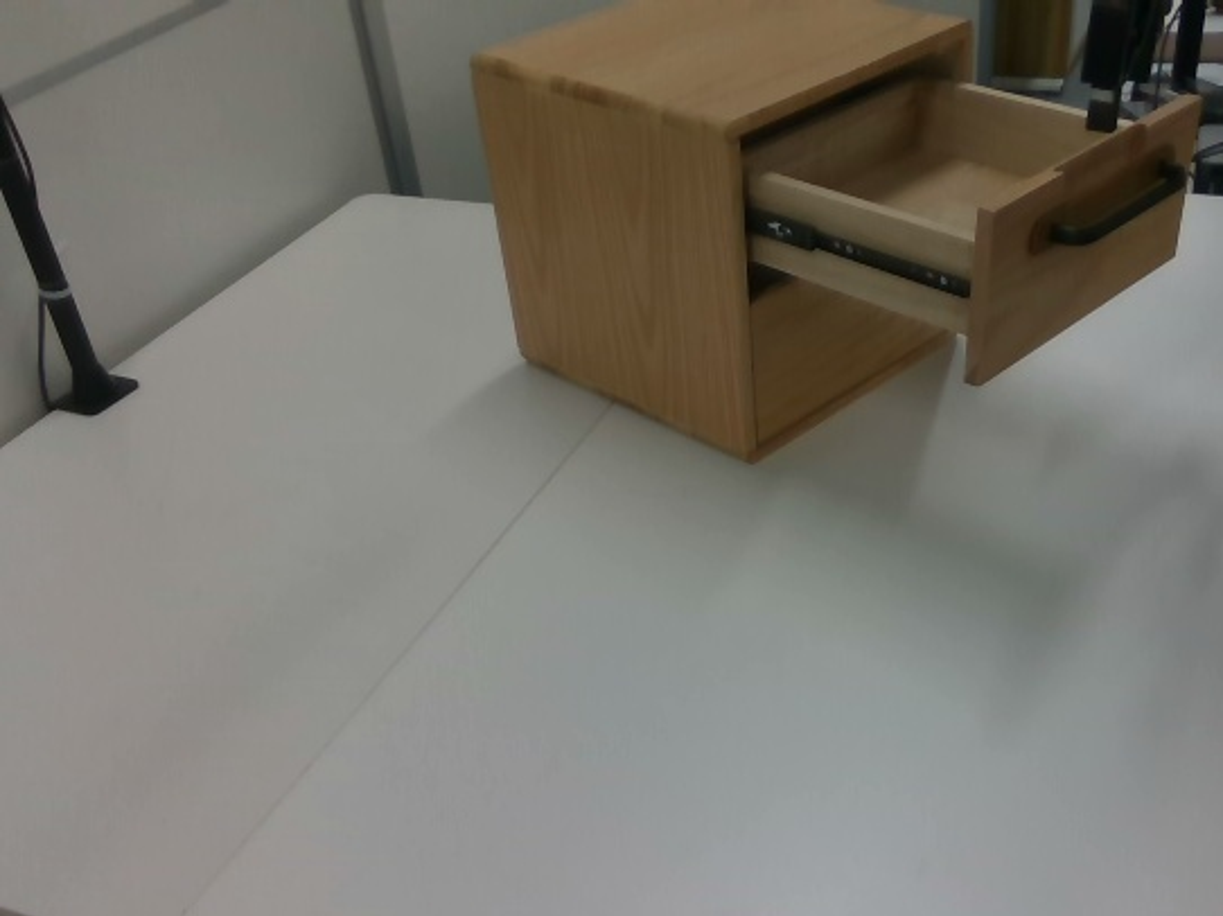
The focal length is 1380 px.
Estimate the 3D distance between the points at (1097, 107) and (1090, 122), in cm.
1.4
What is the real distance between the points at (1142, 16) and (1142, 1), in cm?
1.1
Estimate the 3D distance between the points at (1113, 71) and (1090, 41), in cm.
2.6
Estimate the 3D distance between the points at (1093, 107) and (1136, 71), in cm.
10.1
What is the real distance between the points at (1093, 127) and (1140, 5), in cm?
8.9
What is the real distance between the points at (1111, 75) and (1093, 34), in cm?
3.1
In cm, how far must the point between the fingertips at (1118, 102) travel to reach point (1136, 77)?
4.4
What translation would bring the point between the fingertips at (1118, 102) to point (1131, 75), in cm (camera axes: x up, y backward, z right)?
3.0, -2.7, 1.8
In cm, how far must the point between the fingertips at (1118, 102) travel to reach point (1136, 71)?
4.4
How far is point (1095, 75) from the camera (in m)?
0.971
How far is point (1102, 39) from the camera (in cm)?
95.5
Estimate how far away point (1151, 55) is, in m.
1.060
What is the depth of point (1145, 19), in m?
0.974
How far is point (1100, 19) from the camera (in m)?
0.949
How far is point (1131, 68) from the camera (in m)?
1.075
